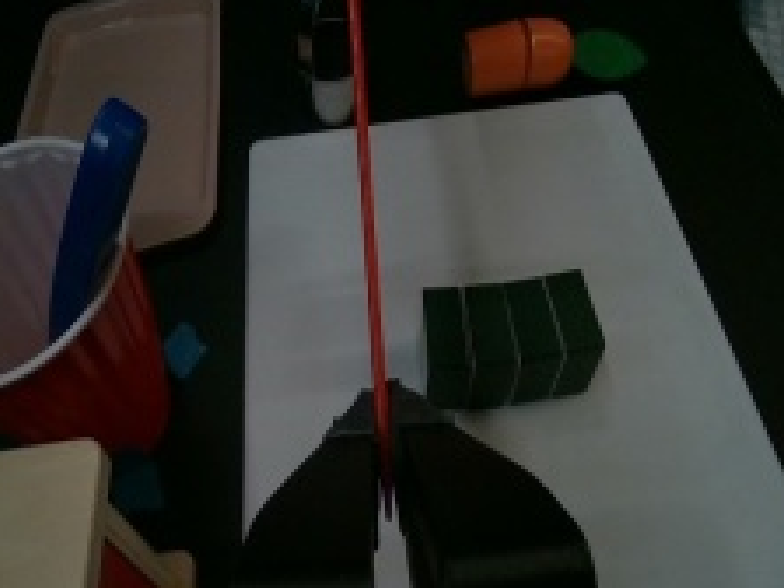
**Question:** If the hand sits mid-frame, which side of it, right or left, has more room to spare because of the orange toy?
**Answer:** left

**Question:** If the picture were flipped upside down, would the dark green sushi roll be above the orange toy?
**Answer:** yes

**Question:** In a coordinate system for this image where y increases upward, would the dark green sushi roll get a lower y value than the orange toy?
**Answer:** yes

